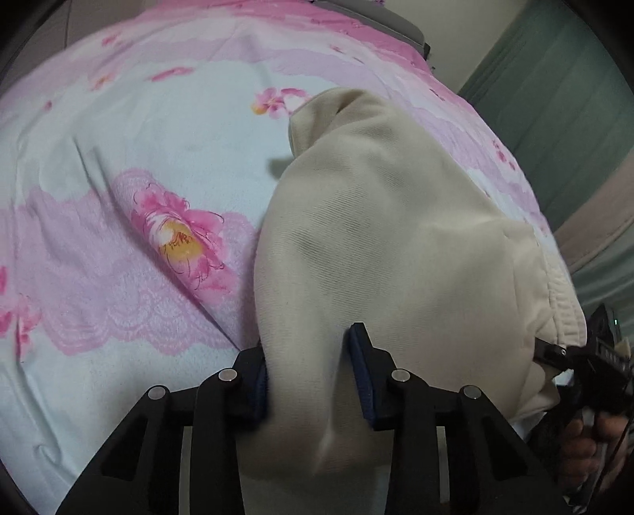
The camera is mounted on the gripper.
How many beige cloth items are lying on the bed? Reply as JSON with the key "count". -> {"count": 1}
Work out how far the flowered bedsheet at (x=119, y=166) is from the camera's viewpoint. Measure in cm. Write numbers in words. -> thirteen centimetres
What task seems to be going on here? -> Grippers seem to be handling or folding a piece of cloth on a bed.
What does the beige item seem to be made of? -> Soft woven fabric
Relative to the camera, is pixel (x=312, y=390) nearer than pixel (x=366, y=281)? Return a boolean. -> true
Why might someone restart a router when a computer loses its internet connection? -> Restarting clears temporary faults in the router and makes it set up its connection again.
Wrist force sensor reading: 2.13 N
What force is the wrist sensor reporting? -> The wrist sensor is reporting a force of 2.13 N.
